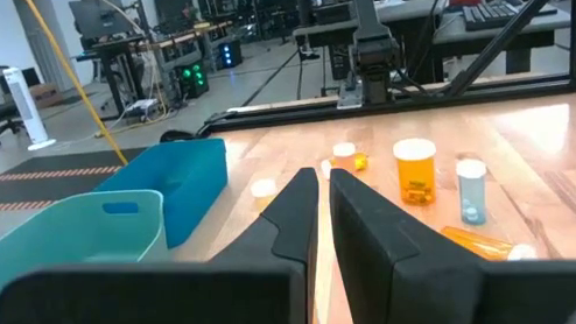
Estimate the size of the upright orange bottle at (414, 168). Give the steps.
True size ≈ 7.5 cm
Edge pixels: (414, 138), (414, 204)
Apparent size = 204 − 138 = 66 px
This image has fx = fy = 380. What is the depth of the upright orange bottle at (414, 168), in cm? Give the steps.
Depth = focal length × true size / apparent size = 380 × 7.5 / 66 = 43.2 cm
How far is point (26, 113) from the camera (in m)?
4.062
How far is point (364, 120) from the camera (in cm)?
72.8
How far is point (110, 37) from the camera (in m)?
4.184
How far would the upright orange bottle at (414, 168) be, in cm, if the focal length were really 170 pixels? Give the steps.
Depth = focal length × true size / apparent size = 170 × 7.5 / 66 = 19.3 cm
